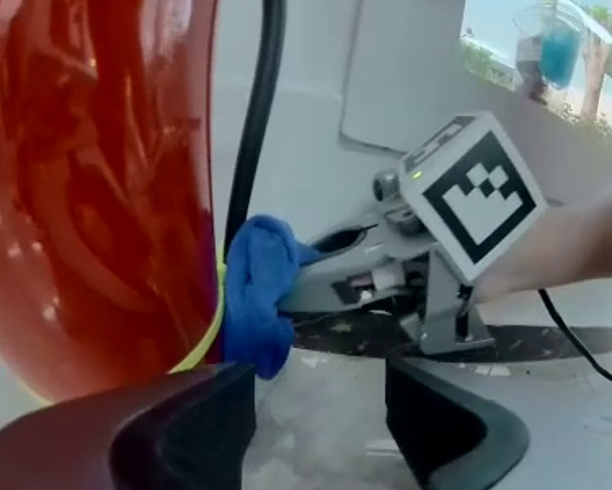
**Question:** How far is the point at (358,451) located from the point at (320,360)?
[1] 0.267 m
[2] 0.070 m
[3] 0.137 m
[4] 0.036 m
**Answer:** 3

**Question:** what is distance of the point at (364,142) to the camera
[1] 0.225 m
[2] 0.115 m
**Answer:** 1

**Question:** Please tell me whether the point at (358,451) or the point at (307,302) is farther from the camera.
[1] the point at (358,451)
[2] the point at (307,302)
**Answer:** 1

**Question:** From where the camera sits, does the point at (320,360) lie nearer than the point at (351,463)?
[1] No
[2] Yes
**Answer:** 1

